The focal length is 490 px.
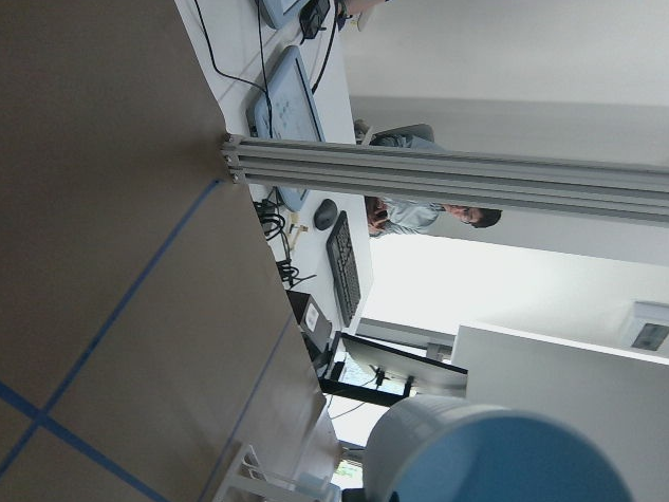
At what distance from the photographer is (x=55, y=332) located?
457mm

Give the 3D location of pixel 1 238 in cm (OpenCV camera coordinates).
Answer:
(-26.8, -1.0, 39.5)

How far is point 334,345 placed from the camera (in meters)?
1.450

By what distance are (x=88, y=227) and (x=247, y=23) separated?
54.8 cm

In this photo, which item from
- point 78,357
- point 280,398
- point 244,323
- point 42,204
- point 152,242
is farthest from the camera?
point 280,398

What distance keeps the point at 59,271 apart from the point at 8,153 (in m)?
0.114

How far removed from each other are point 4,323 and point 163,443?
306mm

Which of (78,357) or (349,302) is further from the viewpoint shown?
(349,302)

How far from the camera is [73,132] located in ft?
1.458

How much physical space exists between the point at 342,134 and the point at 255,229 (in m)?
0.681

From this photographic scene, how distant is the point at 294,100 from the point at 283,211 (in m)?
0.242

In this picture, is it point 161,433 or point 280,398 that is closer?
point 161,433

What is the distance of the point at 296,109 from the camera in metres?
1.027

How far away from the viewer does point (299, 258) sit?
1.240 meters

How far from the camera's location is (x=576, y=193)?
1.739ft

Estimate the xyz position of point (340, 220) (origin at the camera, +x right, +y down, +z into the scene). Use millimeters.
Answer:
(19, -91, 1451)

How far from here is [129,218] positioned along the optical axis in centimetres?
52.4

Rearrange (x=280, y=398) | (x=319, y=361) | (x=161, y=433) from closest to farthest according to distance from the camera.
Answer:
(x=161, y=433) → (x=280, y=398) → (x=319, y=361)

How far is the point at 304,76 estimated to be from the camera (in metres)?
1.039

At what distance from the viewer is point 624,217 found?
533 mm

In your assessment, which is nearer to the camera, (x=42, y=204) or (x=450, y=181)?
(x=42, y=204)

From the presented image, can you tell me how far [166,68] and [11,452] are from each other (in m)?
0.409

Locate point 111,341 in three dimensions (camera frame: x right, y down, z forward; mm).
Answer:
(-239, 97, 525)
